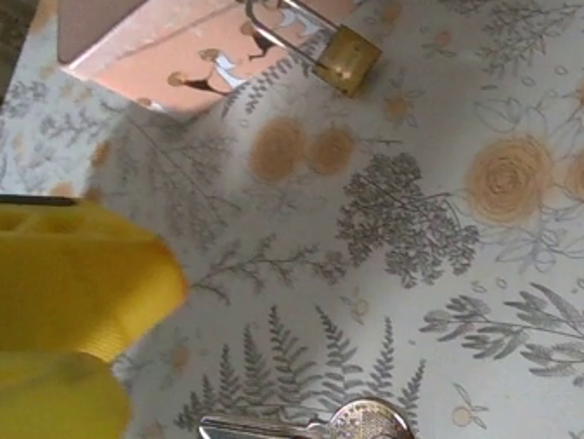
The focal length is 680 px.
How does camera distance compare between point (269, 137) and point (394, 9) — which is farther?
point (269, 137)

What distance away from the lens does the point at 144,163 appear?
0.462 metres

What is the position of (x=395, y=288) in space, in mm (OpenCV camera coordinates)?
(48, 32, 309)

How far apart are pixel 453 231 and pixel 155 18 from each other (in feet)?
0.627

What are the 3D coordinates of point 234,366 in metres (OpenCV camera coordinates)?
(-0.029, 0.077, 0.360)

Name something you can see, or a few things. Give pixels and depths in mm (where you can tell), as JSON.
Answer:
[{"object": "key", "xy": [324, 431]}, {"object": "pink tin", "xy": [151, 30], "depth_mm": 372}, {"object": "padlock", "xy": [345, 61], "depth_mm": 347}]

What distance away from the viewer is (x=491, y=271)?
281mm

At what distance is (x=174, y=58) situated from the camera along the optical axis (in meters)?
0.394

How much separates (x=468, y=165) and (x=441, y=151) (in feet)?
0.057

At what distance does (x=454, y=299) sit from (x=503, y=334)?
1.09 inches

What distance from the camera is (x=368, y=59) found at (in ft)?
1.137

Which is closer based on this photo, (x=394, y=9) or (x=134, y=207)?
(x=394, y=9)

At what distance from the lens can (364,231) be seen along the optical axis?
0.331 metres

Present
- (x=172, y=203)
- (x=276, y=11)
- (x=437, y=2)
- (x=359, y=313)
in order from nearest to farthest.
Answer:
(x=359, y=313)
(x=437, y=2)
(x=276, y=11)
(x=172, y=203)

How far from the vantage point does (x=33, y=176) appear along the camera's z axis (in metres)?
0.550

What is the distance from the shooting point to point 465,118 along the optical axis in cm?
31.2

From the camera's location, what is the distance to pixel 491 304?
0.908ft

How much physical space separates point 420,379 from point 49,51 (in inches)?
17.74
